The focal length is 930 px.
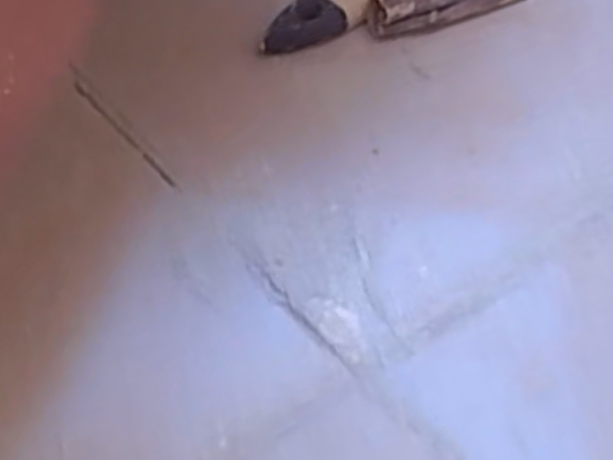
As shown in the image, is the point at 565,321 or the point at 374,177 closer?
the point at 565,321

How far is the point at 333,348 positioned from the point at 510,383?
0.059m

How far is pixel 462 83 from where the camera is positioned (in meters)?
0.399

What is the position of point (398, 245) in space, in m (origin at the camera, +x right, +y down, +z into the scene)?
(0.033, 0.006, 0.341)

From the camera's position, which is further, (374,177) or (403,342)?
(374,177)

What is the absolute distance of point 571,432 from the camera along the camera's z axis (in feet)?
0.983

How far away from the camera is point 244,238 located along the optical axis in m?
0.340

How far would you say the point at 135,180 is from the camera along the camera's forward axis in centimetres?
36.0

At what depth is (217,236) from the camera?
0.340 m

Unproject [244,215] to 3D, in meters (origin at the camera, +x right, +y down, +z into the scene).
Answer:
(-0.023, -0.005, 0.347)

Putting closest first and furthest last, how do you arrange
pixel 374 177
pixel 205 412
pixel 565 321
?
pixel 205 412 → pixel 565 321 → pixel 374 177

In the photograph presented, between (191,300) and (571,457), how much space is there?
134mm

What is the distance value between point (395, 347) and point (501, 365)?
1.40 inches

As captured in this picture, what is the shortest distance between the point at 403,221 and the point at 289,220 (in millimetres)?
42

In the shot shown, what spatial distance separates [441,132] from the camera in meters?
0.379

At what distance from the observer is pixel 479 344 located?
32.0 centimetres

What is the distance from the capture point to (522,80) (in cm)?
40.5

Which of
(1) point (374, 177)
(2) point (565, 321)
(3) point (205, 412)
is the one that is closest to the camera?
(3) point (205, 412)

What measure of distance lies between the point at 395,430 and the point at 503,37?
203 mm

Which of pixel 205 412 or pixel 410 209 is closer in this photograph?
pixel 205 412

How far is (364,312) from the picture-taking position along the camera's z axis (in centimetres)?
32.2

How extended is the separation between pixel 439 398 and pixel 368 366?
0.025 metres

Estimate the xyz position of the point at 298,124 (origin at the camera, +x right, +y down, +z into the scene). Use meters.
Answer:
(-0.003, -0.043, 0.382)
